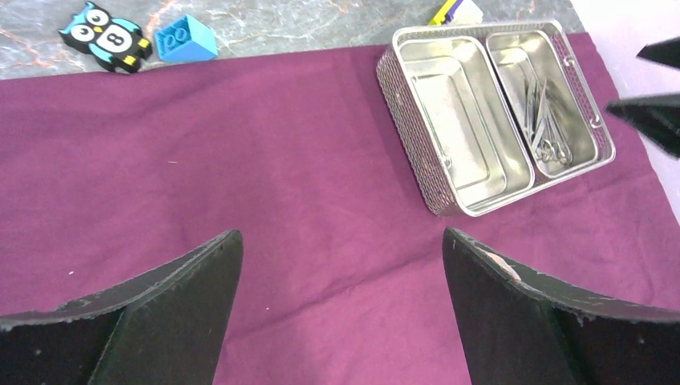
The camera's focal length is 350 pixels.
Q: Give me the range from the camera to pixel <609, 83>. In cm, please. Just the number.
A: 71.2
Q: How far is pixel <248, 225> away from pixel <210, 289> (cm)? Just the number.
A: 26.7
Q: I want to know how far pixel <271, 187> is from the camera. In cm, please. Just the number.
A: 39.1
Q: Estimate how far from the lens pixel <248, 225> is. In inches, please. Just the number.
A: 14.6
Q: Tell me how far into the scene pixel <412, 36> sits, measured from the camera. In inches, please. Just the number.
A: 17.6
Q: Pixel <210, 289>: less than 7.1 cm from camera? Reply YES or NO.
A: NO
